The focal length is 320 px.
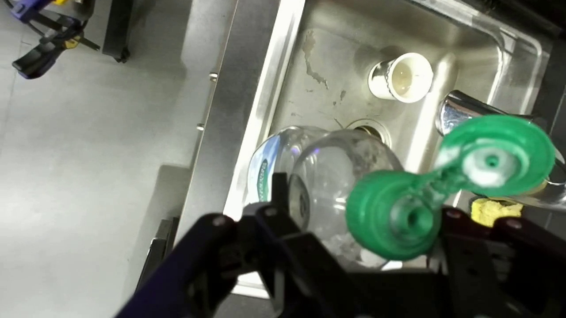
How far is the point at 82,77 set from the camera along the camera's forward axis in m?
1.189

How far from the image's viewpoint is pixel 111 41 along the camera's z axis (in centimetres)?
113.8

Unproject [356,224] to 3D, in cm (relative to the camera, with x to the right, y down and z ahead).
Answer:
(2.3, 2.1, 10.4)

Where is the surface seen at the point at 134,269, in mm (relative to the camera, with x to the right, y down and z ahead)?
(-617, 458, 1347)

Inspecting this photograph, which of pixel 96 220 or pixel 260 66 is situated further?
pixel 96 220

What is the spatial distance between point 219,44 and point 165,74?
0.243 metres

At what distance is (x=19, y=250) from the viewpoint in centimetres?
122.0

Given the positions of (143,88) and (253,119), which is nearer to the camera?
(253,119)

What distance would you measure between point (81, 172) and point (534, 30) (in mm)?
1405

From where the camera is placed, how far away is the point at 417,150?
673mm

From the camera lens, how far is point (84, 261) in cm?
128.8

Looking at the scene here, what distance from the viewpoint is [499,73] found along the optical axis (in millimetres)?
579

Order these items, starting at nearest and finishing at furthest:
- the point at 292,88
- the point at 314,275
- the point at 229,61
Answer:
the point at 314,275, the point at 229,61, the point at 292,88

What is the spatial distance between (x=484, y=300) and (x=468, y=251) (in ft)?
0.074

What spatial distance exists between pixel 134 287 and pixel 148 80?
85.7 cm

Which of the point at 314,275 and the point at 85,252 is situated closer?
the point at 314,275

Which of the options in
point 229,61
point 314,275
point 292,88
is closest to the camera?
point 314,275

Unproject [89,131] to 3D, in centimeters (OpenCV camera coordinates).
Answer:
(-72.9, -10.5, 122.4)

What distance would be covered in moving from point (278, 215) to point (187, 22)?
1.313m

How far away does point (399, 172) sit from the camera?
11.1 cm

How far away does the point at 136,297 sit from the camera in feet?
0.267

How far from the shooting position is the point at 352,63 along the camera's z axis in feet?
2.016

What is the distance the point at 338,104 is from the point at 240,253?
1.780 ft
